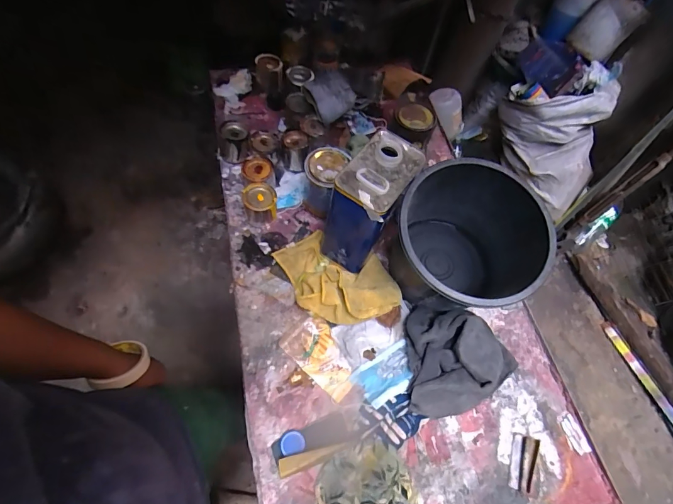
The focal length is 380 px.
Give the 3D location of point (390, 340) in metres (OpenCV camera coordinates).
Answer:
(0.107, 0.177, 0.759)

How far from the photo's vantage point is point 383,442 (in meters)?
0.669

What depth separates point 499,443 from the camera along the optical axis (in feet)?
2.326

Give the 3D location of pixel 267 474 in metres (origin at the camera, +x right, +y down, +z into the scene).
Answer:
(-0.116, 0.376, 0.641)

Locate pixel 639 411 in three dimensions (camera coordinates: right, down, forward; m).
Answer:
(1.160, 0.612, 1.451)

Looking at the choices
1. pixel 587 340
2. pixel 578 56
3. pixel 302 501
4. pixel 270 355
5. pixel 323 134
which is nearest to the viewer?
pixel 302 501

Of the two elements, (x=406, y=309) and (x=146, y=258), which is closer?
(x=406, y=309)

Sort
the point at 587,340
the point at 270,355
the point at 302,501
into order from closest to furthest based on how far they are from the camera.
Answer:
the point at 302,501
the point at 270,355
the point at 587,340

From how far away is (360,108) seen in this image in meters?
1.011

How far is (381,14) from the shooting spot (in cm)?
124.0

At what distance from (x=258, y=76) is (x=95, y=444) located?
986 mm

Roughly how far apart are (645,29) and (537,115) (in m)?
0.507

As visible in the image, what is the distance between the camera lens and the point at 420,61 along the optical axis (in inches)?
59.80

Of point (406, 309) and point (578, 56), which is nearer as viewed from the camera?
point (406, 309)

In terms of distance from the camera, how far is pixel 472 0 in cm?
136.4

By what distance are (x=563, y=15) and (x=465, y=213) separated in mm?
1189

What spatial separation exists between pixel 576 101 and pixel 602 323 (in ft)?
2.957

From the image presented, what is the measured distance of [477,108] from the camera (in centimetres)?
170.3

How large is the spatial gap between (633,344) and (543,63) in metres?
1.167

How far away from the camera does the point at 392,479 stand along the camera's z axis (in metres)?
0.646

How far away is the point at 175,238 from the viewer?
164.3 centimetres

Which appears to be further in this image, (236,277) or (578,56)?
(578,56)

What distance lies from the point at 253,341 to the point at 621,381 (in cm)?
152.1
